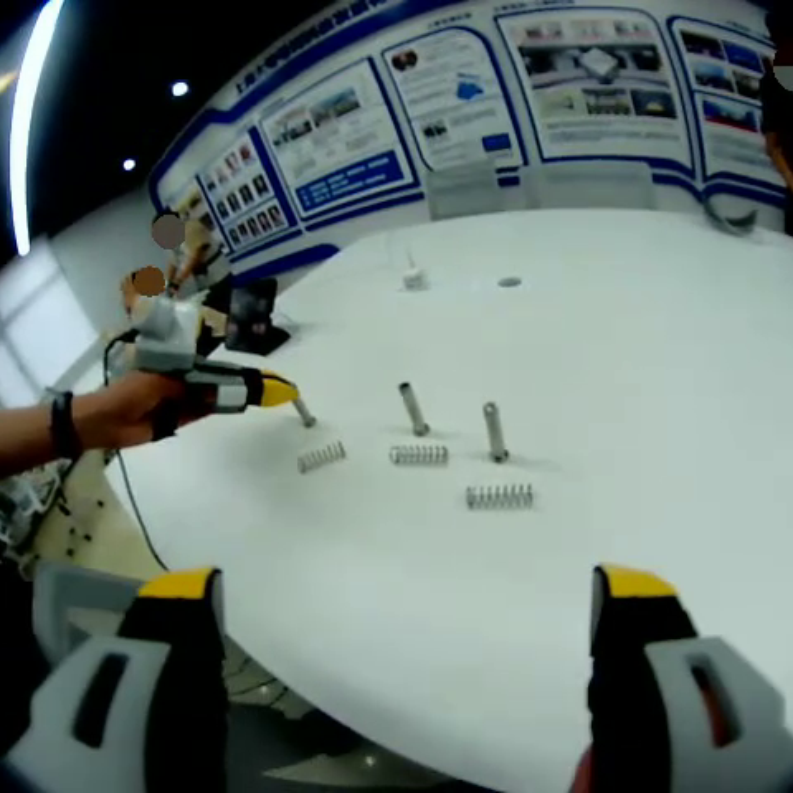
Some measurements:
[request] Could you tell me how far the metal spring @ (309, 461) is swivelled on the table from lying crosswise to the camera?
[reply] 12 degrees
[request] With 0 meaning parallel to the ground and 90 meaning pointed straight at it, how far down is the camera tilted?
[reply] 36 degrees
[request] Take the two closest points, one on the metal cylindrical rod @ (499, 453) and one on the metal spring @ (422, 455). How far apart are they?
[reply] 4 centimetres
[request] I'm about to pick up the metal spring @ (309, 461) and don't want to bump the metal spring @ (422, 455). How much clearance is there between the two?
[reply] 6 centimetres
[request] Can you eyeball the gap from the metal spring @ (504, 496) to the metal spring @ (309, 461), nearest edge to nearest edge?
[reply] 14 centimetres
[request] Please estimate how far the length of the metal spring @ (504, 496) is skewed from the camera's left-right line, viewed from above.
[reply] 12 degrees
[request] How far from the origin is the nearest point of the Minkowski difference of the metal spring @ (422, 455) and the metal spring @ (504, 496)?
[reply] 5 centimetres
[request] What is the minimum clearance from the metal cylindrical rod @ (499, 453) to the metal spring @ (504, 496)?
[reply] 3 centimetres
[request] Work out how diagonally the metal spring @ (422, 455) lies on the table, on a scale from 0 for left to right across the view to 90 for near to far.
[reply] 13 degrees
